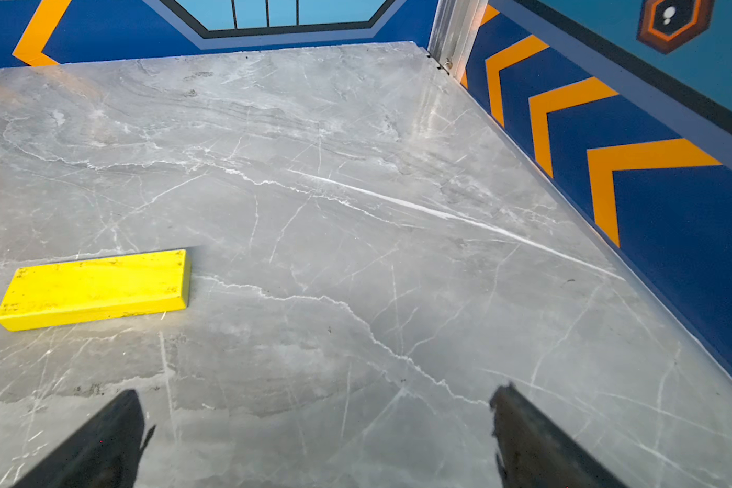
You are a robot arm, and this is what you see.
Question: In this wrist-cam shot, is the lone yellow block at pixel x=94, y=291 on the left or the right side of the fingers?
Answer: Left.

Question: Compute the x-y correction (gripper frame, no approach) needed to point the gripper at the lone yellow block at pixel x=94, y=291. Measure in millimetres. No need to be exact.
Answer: 121 mm to the left, 32 mm down.

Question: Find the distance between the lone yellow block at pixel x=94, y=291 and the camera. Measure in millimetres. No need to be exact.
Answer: 187 mm.

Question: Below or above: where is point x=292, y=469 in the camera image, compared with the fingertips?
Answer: Below.

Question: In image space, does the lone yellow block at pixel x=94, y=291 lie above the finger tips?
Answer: Yes.

